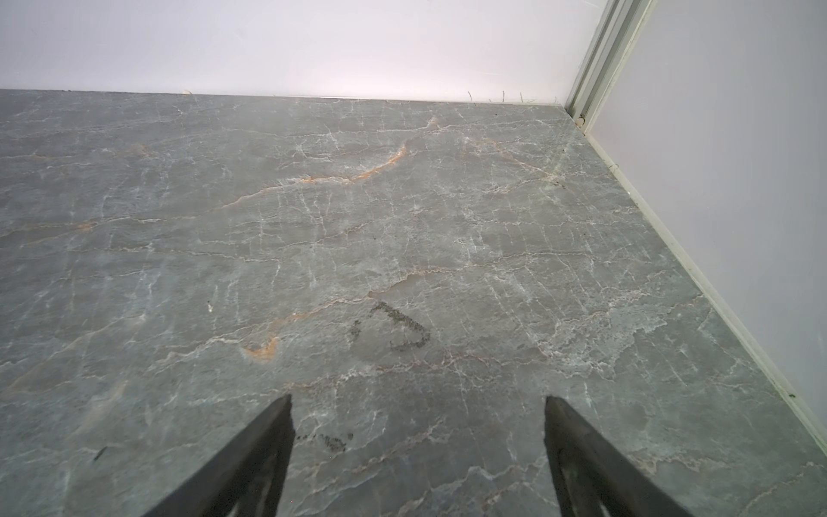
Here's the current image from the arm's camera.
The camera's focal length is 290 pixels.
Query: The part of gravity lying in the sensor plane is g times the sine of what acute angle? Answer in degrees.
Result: 38
